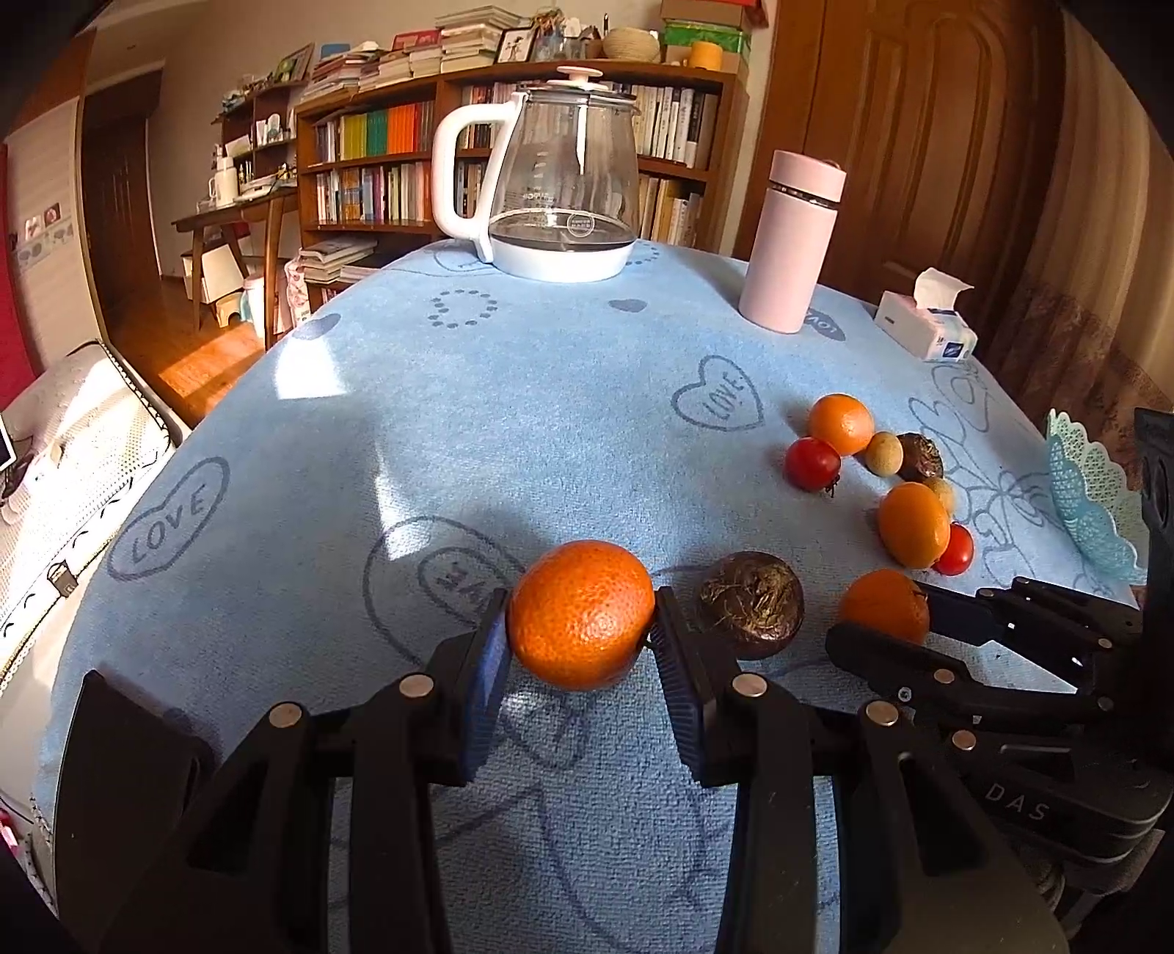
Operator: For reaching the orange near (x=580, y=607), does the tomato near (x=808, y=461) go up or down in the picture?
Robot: down
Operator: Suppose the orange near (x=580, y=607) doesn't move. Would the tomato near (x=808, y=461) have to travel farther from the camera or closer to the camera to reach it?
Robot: closer
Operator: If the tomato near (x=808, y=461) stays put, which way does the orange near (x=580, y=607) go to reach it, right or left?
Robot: right
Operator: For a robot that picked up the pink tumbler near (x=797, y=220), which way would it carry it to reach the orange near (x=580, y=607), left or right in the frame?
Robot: left
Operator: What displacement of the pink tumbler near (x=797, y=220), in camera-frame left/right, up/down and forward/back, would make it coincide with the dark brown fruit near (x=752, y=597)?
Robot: 118 millimetres left, 253 millimetres down, 151 millimetres back
